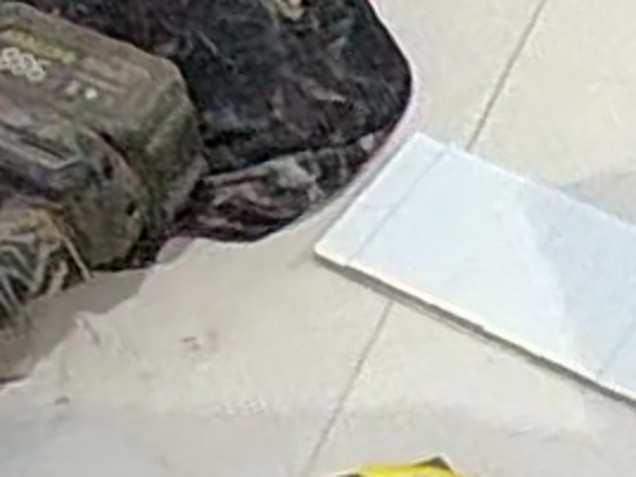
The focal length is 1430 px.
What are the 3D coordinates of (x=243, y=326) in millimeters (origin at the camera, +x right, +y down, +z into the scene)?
(-34, 40, 659)

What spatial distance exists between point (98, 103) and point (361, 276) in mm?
146

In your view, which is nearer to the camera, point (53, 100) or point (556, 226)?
point (53, 100)

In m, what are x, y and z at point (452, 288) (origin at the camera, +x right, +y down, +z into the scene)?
(0.062, 0.023, 0.663)

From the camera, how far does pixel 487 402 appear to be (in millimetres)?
629

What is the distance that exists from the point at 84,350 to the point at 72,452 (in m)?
0.05

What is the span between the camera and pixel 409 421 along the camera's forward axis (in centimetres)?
62.7

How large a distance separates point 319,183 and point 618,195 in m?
0.15

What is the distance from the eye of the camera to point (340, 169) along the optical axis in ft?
2.31

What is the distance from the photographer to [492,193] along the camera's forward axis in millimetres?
698

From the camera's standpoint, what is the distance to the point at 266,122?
69.1cm

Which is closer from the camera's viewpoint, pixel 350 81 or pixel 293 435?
pixel 293 435

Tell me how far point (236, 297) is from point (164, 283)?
0.03m

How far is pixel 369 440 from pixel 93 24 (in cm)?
23.2

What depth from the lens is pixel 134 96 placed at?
0.62 m

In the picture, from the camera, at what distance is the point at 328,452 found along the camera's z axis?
62.0 centimetres

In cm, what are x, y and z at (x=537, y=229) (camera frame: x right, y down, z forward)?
(10.5, -0.5, 68.6)

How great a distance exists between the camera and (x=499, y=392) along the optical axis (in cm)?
63.0

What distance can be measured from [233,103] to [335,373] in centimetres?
14.0

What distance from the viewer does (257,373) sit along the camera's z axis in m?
0.65

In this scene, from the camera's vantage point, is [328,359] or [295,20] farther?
[295,20]
